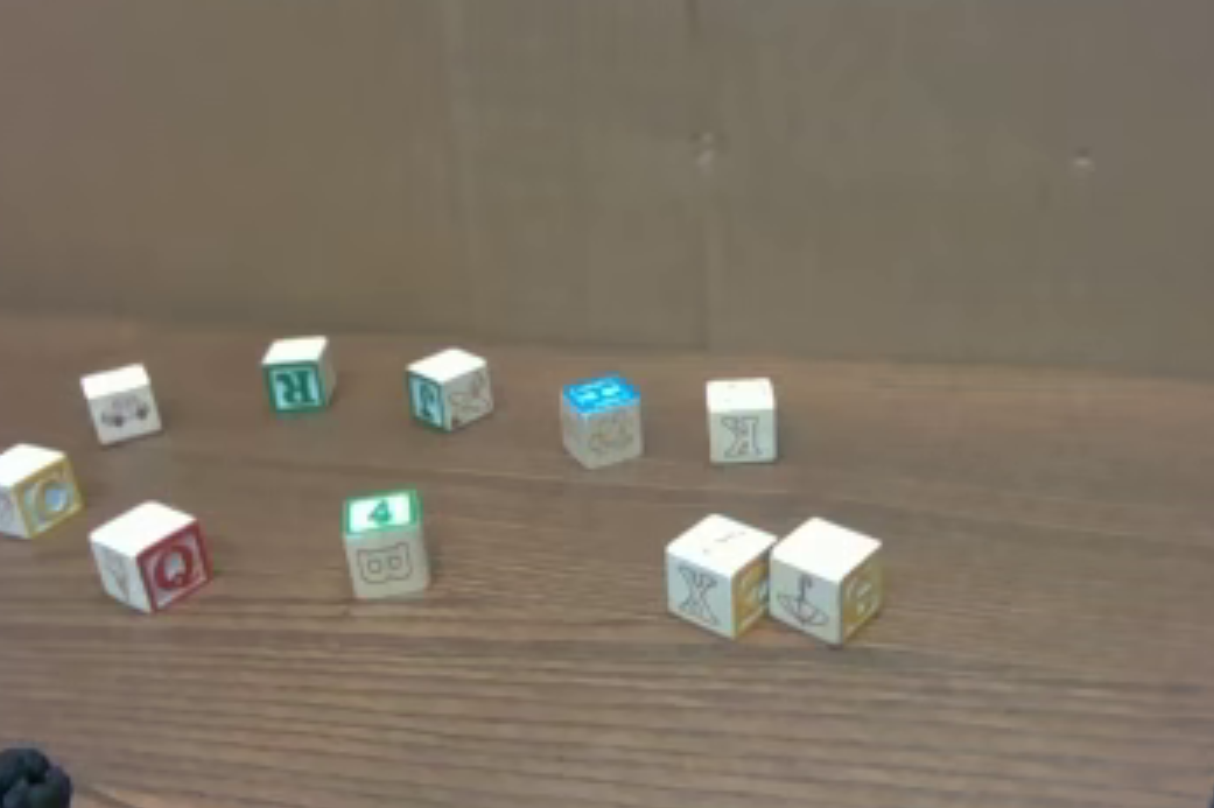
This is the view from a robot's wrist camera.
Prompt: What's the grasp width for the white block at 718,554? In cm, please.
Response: 4.0

